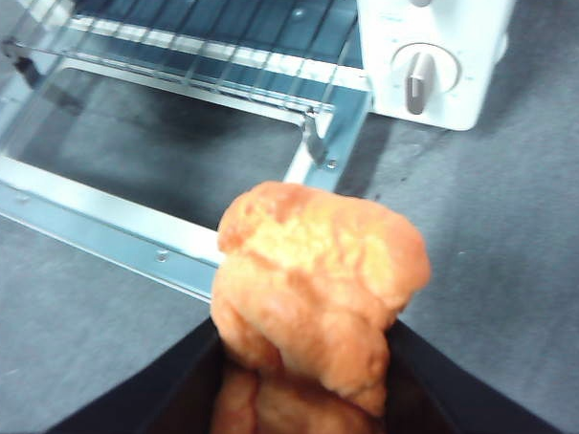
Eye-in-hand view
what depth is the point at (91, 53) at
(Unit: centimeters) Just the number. 38.6
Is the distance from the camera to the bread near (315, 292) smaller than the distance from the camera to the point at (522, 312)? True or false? true
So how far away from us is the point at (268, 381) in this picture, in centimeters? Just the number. 10.1
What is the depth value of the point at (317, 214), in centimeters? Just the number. 10.4
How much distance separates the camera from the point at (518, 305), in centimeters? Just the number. 25.2
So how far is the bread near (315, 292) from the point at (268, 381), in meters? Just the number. 0.024
